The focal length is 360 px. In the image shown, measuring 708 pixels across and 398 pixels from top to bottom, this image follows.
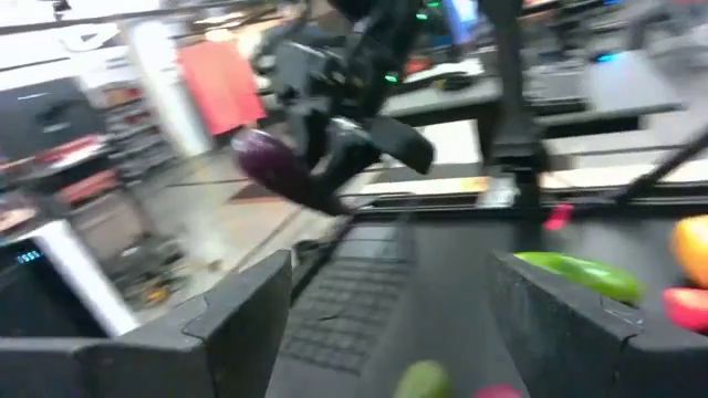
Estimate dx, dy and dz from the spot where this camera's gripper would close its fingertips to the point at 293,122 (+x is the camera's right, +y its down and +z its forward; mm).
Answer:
(-69, -94, 224)

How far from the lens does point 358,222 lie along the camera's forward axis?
2.648ft

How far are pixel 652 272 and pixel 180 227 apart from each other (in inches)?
155.63

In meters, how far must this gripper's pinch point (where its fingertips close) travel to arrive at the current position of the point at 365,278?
0.53

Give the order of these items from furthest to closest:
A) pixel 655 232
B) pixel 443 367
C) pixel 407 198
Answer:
pixel 407 198, pixel 655 232, pixel 443 367

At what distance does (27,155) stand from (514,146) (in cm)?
305.7

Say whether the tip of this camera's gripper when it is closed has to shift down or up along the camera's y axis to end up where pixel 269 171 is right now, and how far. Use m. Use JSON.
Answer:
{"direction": "up", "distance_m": 0.043}

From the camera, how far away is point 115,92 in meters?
4.83

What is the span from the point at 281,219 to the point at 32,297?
67.14 inches

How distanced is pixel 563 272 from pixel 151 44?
6089 mm

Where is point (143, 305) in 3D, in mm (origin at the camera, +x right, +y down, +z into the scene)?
(-1507, 728, 2504)

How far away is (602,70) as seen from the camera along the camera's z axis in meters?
1.14

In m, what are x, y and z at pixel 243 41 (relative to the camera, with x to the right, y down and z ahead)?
(-1.767, -2.514, 5.562)

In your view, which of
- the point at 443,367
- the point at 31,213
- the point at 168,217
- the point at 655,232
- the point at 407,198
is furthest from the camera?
the point at 168,217

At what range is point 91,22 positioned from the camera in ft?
14.83

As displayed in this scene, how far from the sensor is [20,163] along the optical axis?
2.36m

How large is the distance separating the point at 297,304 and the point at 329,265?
0.10 meters

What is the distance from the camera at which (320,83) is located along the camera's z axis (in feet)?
0.91

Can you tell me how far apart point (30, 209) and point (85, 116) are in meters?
0.75

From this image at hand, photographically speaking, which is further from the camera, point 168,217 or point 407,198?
point 168,217

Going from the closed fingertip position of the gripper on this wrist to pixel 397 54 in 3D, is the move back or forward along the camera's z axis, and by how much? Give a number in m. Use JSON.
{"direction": "forward", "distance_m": 0.204}

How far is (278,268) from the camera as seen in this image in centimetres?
9.1

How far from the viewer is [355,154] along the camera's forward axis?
0.31 meters

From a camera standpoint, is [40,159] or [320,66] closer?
[320,66]

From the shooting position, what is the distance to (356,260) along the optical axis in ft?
2.24

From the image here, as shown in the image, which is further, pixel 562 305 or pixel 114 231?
pixel 114 231

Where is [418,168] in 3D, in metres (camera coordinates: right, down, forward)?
(0.051, -0.028, 0.296)
